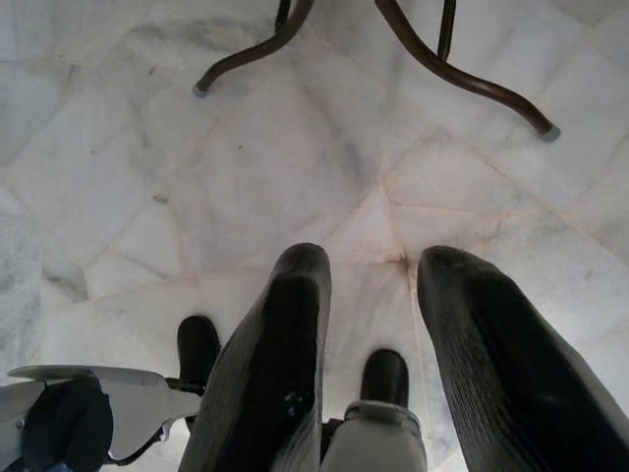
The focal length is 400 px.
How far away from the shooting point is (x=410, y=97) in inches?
28.03

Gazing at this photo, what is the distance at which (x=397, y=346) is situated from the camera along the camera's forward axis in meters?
0.636

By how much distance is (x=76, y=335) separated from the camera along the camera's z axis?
29.10 inches

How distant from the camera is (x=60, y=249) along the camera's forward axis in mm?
783

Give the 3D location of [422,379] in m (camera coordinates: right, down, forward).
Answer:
(0.168, 0.225, 0.620)

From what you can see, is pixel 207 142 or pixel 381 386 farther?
pixel 207 142

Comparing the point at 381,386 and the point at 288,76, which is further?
the point at 288,76

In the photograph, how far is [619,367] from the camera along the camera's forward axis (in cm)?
58.2

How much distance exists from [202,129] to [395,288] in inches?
18.82

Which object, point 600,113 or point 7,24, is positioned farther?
point 7,24

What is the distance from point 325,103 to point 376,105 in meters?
0.095

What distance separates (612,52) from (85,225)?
1.012 metres

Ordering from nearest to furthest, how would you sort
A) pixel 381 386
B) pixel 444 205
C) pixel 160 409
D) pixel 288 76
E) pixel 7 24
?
pixel 160 409
pixel 381 386
pixel 444 205
pixel 288 76
pixel 7 24

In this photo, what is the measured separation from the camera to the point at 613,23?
2.230ft

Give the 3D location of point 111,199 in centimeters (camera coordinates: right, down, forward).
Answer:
(-40.5, -7.2, 78.5)

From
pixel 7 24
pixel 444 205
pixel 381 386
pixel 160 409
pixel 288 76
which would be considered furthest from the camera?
pixel 7 24

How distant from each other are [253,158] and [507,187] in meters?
0.451

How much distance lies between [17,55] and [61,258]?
0.521m

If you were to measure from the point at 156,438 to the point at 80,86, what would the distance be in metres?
0.779

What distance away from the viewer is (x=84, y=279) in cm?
75.9

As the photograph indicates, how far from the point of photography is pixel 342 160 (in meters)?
0.714

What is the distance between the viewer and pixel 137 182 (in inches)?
30.80

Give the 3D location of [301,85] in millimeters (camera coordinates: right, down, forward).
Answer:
(-26, -288, 757)
